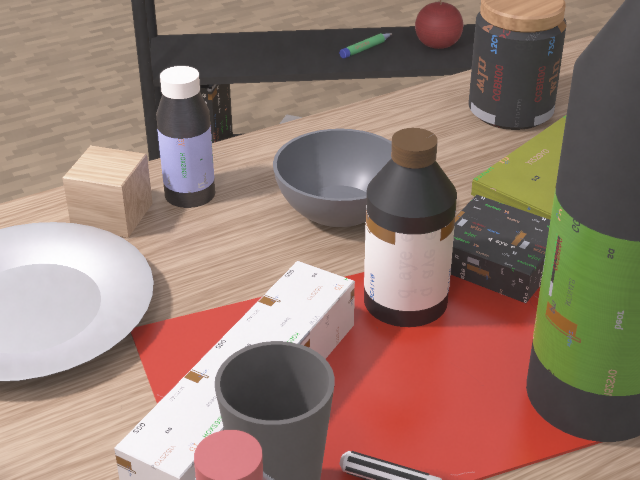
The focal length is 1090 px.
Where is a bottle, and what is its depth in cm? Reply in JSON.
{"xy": [409, 233], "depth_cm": 71.8}
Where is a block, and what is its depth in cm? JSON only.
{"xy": [108, 190], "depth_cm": 83.4}
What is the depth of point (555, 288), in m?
0.64
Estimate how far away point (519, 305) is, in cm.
78.6
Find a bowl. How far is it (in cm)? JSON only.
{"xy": [330, 173], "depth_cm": 91.1}
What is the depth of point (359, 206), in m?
0.83
